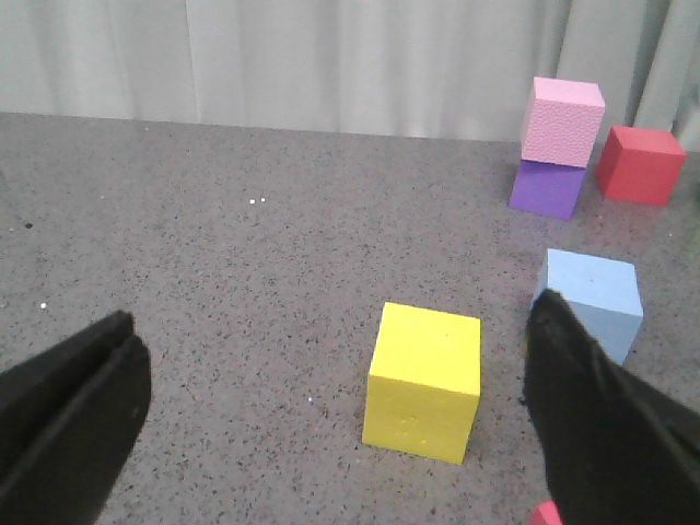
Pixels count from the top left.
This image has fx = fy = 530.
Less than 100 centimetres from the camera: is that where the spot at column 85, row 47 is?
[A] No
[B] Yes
B
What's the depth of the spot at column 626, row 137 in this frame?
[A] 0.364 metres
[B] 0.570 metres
B
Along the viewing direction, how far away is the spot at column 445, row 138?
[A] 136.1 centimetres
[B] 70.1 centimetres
B
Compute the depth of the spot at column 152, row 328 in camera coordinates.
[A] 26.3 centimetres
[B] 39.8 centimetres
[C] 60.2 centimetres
B
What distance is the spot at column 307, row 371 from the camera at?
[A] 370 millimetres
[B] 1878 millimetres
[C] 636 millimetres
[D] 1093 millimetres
A
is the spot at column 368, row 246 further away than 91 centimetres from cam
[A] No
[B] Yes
A
